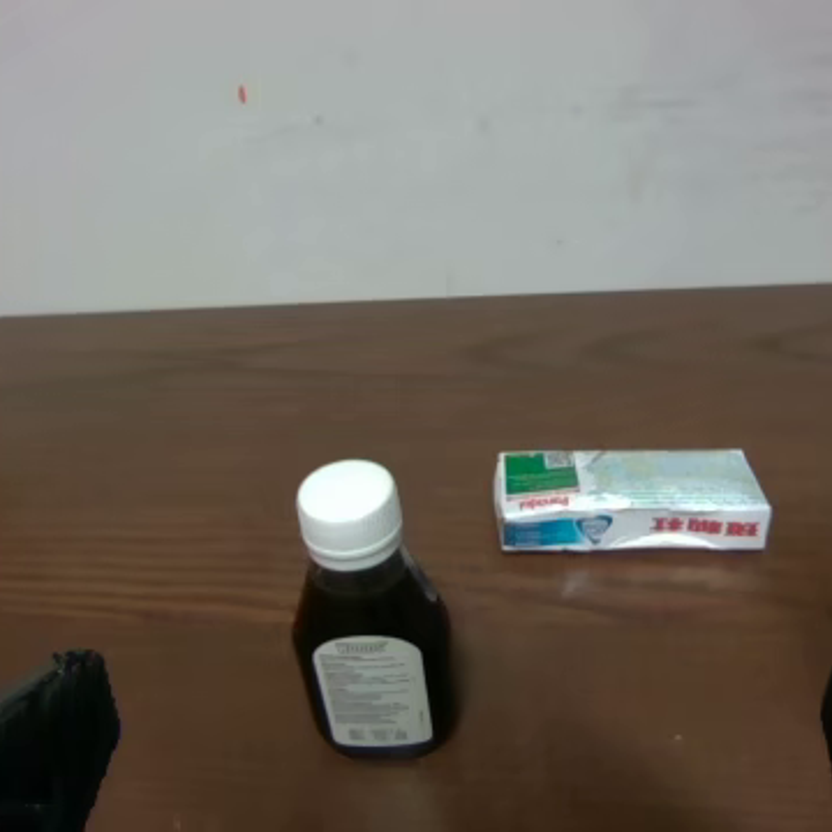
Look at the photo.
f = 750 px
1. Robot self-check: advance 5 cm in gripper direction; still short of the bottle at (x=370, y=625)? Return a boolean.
true
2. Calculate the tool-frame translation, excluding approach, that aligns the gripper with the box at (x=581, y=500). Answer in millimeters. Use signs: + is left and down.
[-58, 109]
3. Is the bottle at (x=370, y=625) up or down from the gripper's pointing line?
down
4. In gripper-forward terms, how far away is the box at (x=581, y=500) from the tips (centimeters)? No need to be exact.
21
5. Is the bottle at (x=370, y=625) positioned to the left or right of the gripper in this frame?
left
